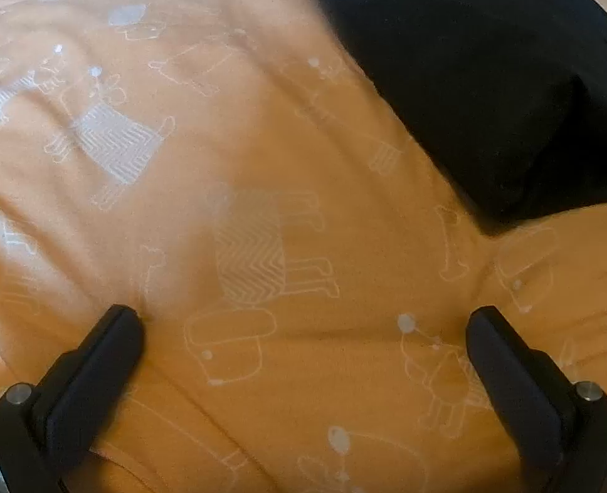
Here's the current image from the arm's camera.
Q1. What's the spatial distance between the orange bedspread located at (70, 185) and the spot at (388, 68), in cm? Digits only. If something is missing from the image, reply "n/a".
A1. 13.7

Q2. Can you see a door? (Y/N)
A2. N

